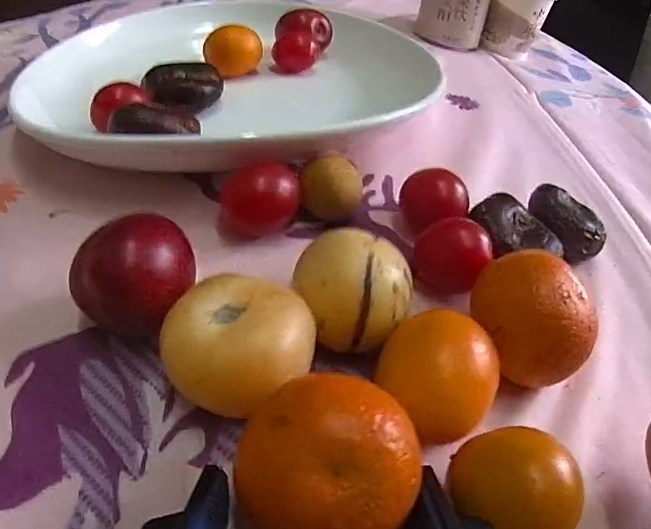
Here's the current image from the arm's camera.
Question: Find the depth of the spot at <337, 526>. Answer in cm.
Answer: 8.7

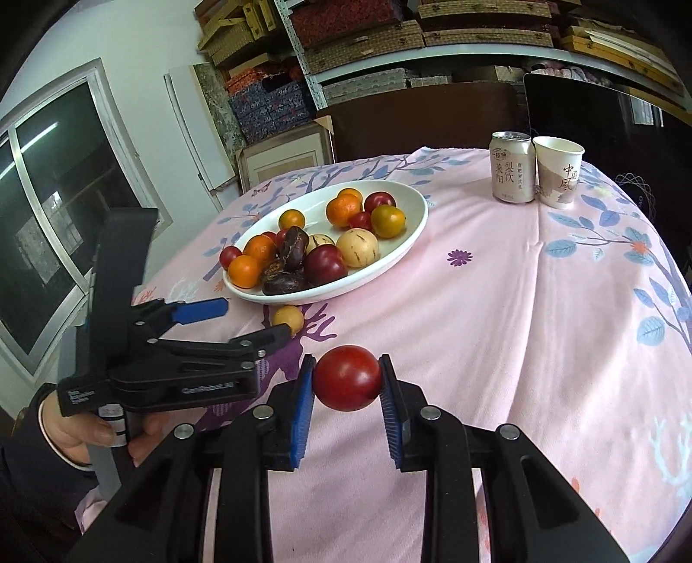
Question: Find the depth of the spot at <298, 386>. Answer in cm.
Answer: 9.5

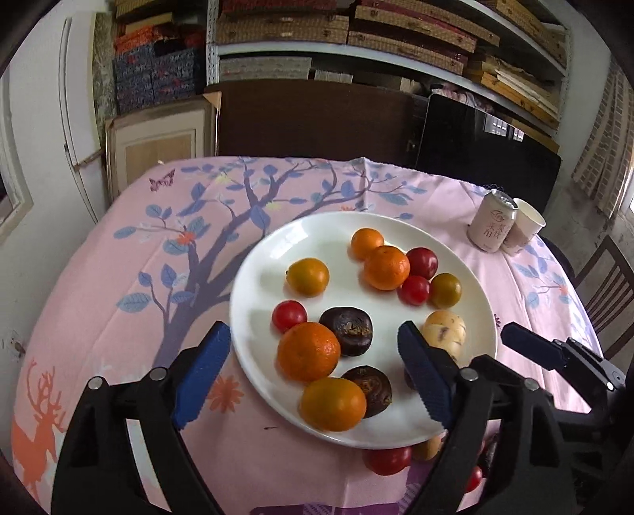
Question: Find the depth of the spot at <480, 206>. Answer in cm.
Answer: 31.3

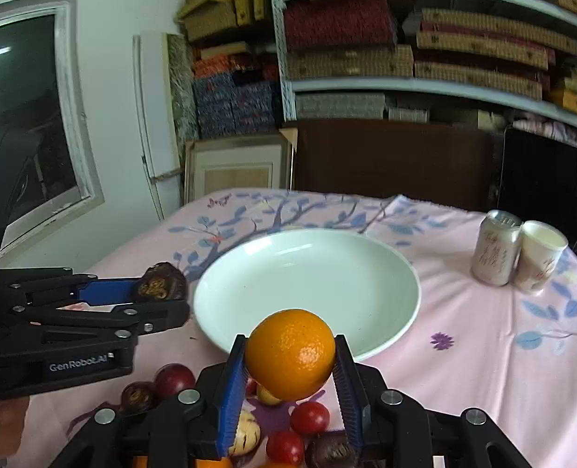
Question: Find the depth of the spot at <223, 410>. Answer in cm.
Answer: 6.6

